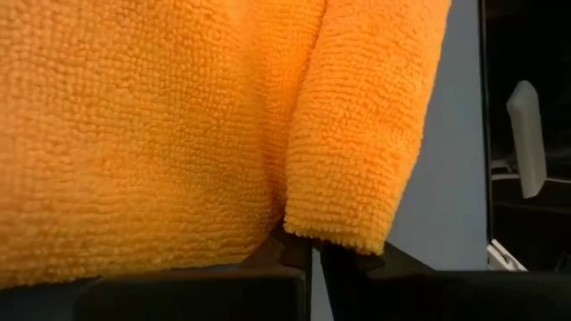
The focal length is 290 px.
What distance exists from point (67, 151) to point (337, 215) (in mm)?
74

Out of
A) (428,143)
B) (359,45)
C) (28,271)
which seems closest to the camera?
(28,271)

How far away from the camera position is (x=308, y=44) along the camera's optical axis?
11.0 centimetres

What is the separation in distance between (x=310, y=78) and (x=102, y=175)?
71mm

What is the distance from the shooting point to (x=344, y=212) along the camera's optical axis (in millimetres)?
84

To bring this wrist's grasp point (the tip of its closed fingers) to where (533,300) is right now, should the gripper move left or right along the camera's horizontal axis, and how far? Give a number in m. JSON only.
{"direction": "right", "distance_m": 0.020}

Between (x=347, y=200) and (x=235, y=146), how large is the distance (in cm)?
4.2

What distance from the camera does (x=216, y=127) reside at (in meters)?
0.09

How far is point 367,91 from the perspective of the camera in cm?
9.3

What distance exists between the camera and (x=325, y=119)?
0.308 ft

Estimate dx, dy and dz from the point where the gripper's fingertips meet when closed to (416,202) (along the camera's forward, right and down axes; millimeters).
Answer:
(67, 68, 5)

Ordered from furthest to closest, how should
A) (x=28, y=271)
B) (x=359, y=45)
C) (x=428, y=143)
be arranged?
(x=428, y=143)
(x=359, y=45)
(x=28, y=271)

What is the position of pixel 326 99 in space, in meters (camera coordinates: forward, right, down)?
(0.096, 0.013, -0.021)

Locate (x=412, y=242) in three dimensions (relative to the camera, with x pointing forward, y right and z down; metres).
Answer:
(0.178, 0.077, 0.049)

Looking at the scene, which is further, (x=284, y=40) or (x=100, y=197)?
(x=284, y=40)

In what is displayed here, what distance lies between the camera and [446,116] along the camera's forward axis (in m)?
0.19

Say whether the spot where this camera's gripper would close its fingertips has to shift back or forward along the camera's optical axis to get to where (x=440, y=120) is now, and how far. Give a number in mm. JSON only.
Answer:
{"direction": "forward", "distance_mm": 75}

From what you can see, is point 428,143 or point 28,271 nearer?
point 28,271

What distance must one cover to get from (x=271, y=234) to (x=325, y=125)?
40mm

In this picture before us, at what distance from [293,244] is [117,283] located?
0.137ft

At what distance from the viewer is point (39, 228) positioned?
0.225 ft

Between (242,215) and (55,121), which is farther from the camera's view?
(242,215)

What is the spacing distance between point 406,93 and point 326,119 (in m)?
0.03

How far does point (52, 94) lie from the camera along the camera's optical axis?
2.78 inches

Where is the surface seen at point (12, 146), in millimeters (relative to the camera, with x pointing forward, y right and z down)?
(66, -64, -4)

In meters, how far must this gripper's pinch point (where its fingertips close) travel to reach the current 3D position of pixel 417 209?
0.10

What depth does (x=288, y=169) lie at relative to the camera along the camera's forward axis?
0.321ft
